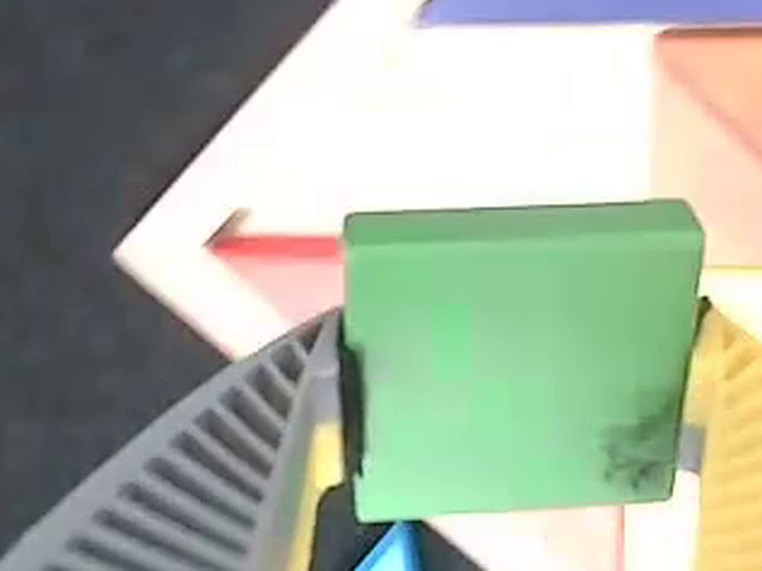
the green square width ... 4 cm
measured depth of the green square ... 12 cm
